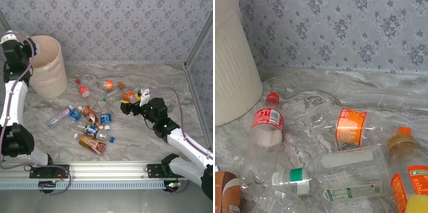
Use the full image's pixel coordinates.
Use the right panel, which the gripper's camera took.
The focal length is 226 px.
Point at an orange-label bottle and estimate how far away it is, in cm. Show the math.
Pixel: (352, 125)
Edge pixels: (346, 143), (353, 110)
Apparent span = √((353 - 346)² + (143 - 110)²) = 34 px
Real span ≈ 5.6 cm
Distance = focal length × real span / apparent span = 226 × 5.6 / 34 = 37.2 cm
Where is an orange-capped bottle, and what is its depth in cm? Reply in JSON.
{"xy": [416, 169], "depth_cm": 26.1}
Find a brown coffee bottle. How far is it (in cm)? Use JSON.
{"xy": [217, 212], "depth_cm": 30.4}
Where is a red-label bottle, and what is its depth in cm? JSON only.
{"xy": [266, 125], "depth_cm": 41.3}
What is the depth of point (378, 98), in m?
0.47
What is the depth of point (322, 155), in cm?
33.2
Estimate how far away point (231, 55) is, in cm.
47.8
